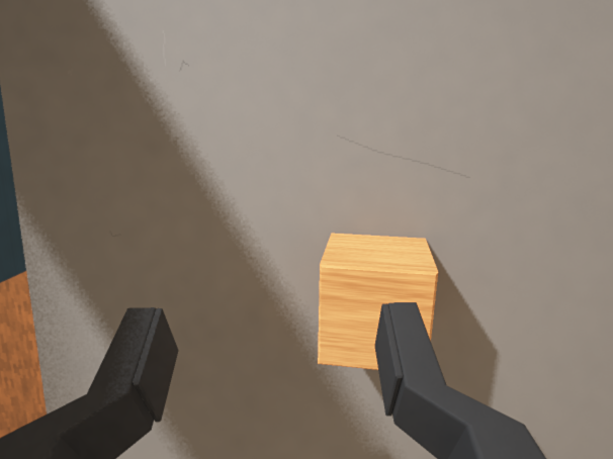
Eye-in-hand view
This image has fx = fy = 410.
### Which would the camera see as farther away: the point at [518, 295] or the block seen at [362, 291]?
the point at [518, 295]

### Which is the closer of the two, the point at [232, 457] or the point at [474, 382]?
the point at [474, 382]

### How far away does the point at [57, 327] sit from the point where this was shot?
24.3 cm

